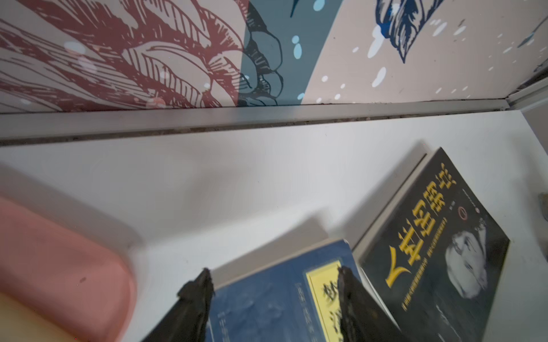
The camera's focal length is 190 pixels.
### The gripper needs to line up with the blue book near (280, 304); what side-to-side move does that take in mm?
6 mm to the right

### if the hand moves 40 mm straight ahead, does it still fall short of the blue book near (280, 304)
no

